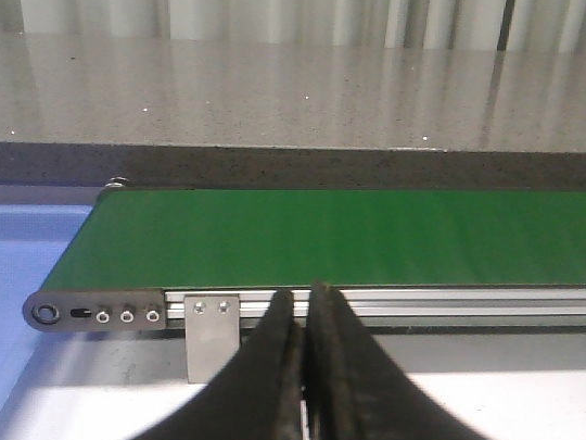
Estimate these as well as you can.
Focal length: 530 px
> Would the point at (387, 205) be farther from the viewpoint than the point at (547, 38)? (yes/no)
no
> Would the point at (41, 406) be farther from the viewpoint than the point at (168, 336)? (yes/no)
no
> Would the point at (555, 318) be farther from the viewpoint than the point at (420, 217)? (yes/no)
no
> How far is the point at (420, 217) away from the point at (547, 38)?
roughly 880 millimeters
